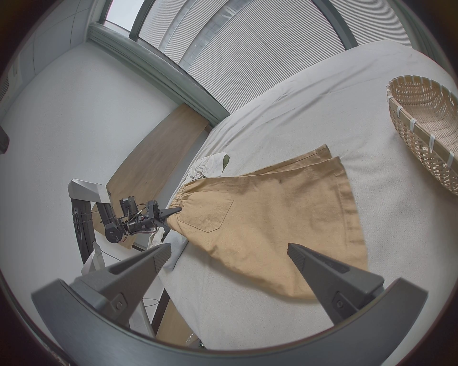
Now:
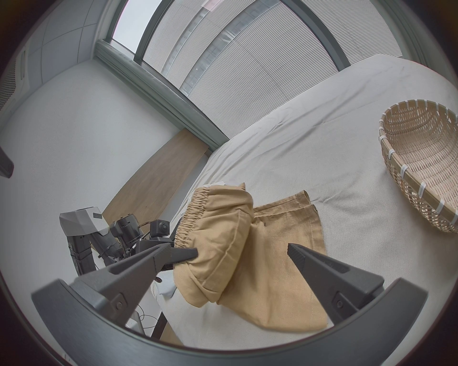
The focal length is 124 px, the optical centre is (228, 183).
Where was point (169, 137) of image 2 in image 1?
[168, 112]
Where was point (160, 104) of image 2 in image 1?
[158, 79]
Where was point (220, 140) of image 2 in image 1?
[221, 115]
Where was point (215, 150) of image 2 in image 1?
[215, 125]
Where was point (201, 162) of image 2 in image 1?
[201, 138]
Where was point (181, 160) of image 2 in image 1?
[180, 135]
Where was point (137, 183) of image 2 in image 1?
[136, 159]
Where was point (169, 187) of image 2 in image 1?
[169, 163]
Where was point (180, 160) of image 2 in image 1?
[180, 135]
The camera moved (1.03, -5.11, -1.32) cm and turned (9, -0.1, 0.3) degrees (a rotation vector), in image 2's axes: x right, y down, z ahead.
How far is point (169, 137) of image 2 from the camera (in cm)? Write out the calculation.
Same point in image 1: (168, 112)
Lens distortion: too large to triangulate
Depth by eye ≈ 129.7 cm
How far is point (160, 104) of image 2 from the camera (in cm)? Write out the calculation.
Same point in image 1: (158, 79)
Lens distortion: too large to triangulate
Depth by eye ≈ 116.9 cm
